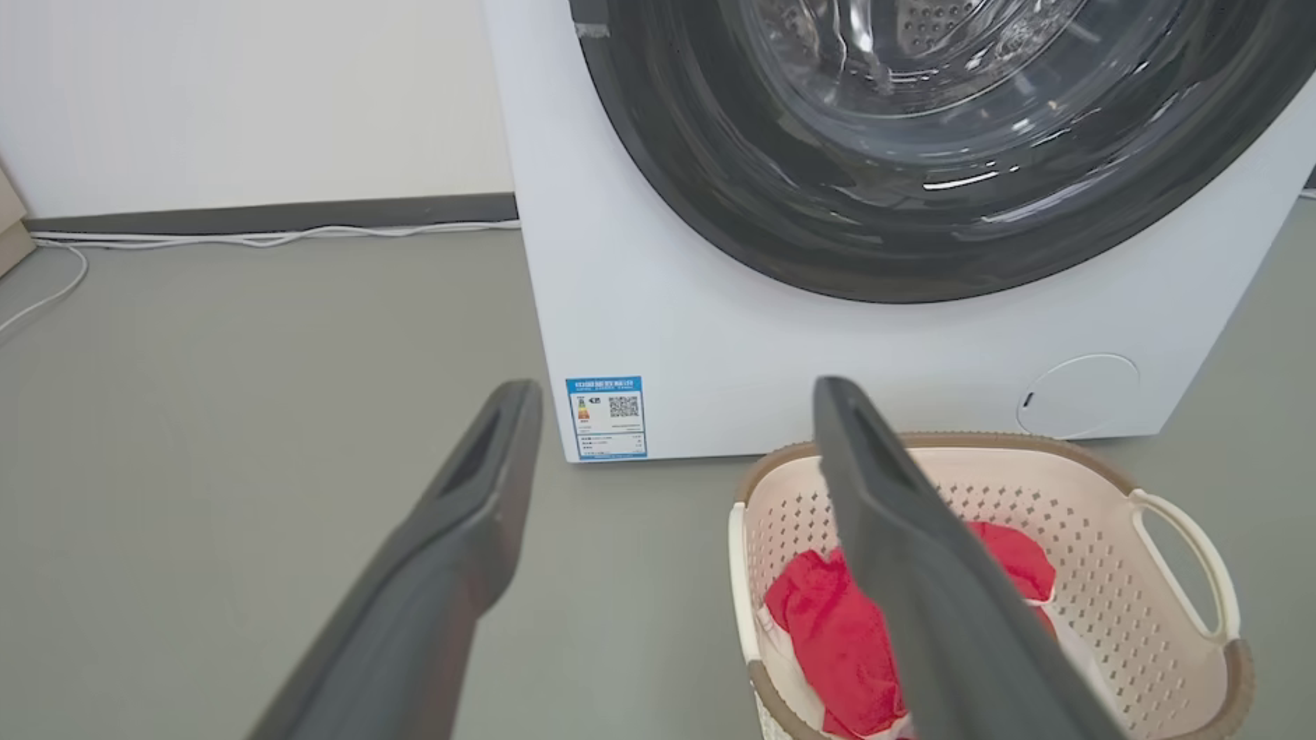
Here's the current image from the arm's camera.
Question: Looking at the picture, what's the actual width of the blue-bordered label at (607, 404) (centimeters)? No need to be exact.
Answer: 7 cm.

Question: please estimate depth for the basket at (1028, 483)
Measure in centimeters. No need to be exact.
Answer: 55 cm.

